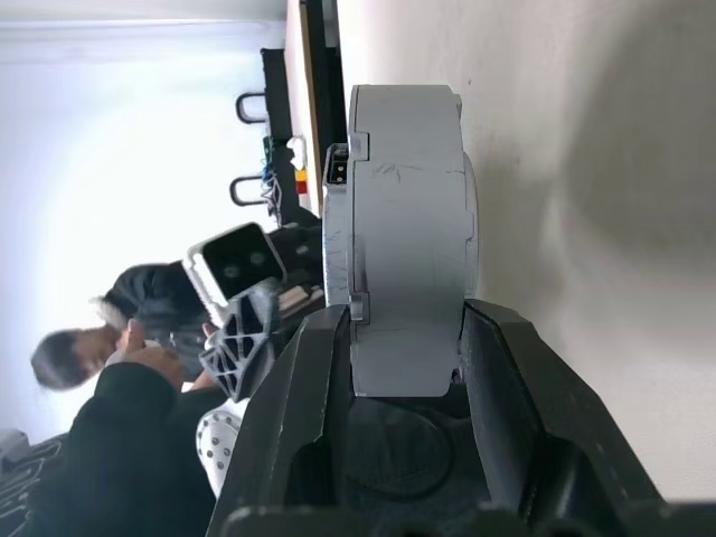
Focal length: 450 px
| the housing at pixel (x=405, y=242) estimated length | 8.0cm |
| required jaw opening for the housing at pixel (x=405, y=242) | 3.4cm |
